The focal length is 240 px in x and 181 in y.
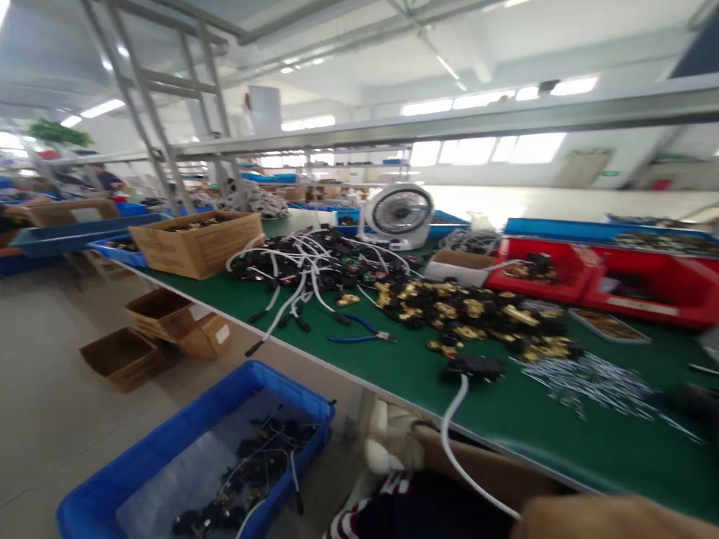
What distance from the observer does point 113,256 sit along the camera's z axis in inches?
25.74

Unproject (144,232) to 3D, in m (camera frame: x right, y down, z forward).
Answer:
(-0.573, -0.132, 0.546)

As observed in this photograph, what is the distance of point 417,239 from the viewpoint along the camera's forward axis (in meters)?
0.930

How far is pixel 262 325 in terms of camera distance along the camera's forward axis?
449mm

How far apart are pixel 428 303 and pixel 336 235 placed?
1.193ft

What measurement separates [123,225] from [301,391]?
1.367 metres

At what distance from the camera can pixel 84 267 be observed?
59.94 inches

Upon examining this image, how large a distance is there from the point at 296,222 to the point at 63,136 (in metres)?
1.931

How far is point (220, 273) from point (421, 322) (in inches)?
21.74

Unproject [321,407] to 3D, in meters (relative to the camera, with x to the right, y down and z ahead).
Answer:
(-0.132, 0.625, 0.764)

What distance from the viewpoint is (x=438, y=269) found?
64.0 centimetres

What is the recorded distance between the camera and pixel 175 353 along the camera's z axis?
948 mm

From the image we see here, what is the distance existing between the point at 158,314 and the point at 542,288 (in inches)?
51.55

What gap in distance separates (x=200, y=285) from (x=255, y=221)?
0.334m

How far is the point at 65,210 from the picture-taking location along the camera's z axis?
911mm

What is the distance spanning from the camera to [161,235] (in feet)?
1.749

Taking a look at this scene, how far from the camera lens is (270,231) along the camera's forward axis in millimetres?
1412

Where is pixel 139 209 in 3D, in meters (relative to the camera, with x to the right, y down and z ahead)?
(-1.536, -0.562, 1.435)
